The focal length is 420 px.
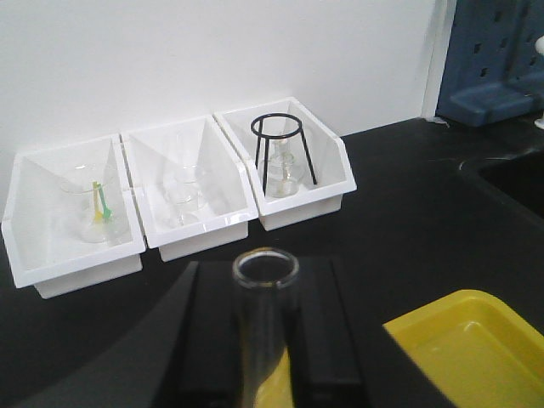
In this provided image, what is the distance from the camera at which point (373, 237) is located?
2.051 feet

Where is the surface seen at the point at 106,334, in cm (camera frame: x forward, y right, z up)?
(51.4, -19.0, -18.1)

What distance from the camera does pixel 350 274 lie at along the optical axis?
568 mm

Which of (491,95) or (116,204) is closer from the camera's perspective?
(116,204)

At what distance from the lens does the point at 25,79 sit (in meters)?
0.605

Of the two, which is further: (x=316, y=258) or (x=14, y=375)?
(x=14, y=375)

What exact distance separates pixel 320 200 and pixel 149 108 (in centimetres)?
32.0

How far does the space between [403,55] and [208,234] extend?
0.531 m

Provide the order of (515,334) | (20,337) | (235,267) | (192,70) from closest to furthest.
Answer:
1. (235,267)
2. (515,334)
3. (20,337)
4. (192,70)

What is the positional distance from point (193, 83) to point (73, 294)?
0.371 meters

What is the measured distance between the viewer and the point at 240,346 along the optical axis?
0.085 m

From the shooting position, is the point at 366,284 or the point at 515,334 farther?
the point at 366,284

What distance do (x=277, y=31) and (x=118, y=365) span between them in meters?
0.699

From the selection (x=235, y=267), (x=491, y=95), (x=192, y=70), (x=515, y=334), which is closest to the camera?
(x=235, y=267)

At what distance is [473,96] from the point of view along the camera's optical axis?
87.7 centimetres

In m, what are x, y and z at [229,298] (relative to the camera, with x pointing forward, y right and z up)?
(0.098, -0.008, -0.026)

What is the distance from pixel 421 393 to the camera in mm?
67

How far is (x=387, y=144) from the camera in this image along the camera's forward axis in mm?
842

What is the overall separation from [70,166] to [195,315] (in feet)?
2.190

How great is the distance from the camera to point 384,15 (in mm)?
763

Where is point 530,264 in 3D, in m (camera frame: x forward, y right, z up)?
(0.566, 0.359, -0.106)

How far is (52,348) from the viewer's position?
50.4cm

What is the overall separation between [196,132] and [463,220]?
45.6 centimetres
